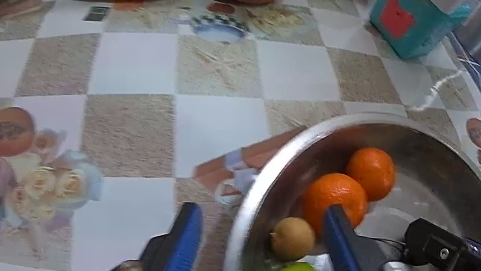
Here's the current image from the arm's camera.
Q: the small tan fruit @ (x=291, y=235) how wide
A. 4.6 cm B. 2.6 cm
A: B
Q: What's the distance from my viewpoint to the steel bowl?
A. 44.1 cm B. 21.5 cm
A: B
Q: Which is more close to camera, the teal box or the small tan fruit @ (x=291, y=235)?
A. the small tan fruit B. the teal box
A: A
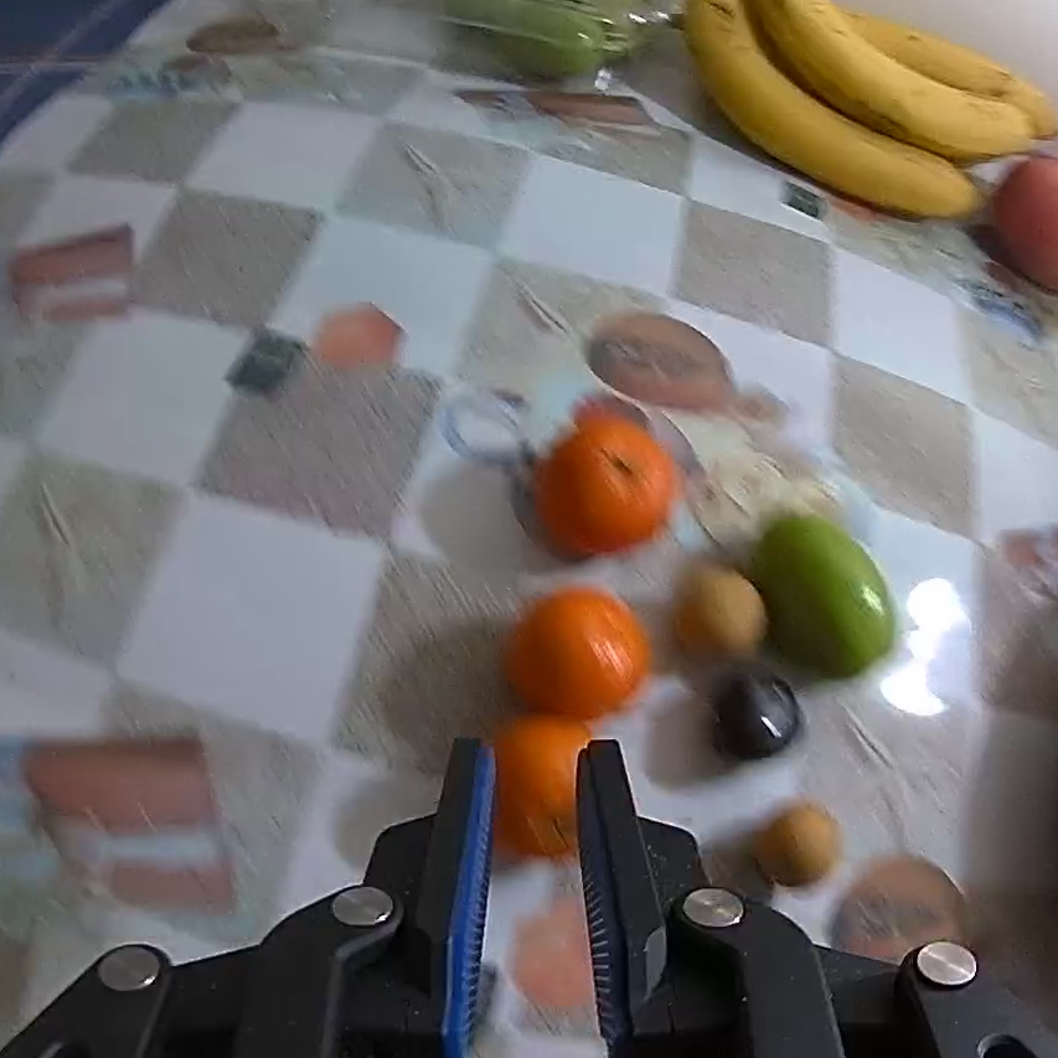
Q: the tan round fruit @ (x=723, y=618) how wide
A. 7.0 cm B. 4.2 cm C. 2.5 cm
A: C
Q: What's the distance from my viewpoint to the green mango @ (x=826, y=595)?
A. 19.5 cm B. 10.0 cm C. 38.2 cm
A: A
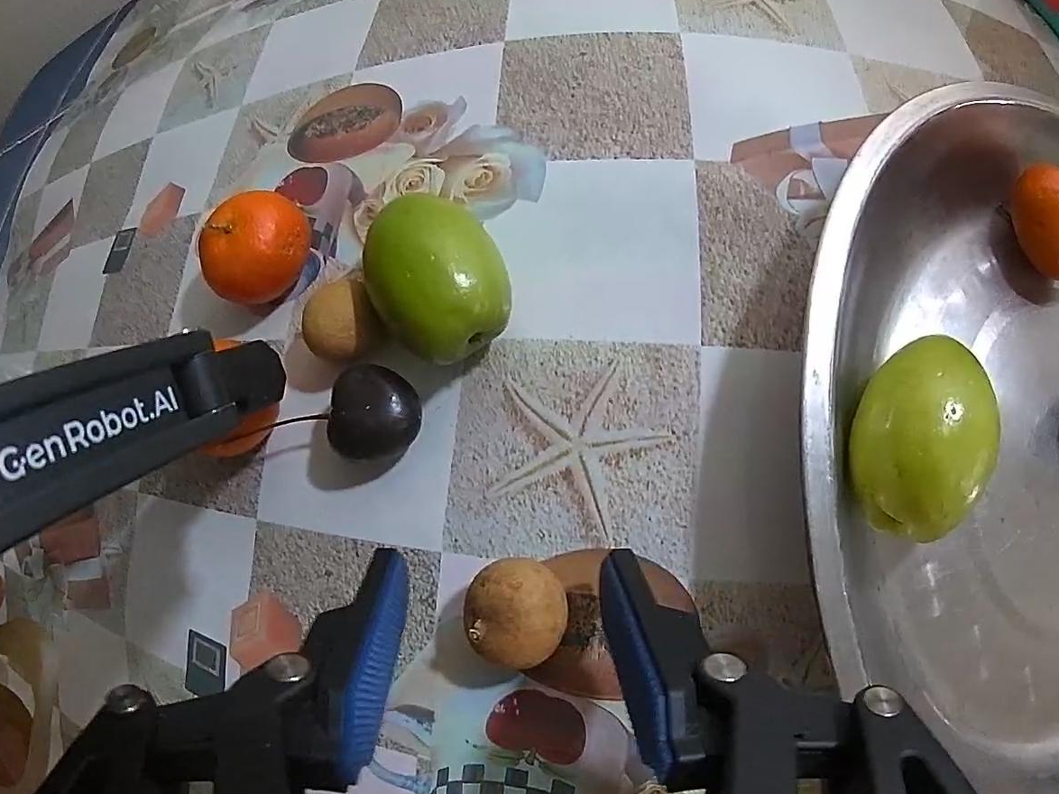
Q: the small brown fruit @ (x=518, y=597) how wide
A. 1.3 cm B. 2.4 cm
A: B
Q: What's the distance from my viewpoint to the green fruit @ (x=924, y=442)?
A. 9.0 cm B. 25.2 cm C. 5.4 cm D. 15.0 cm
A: A
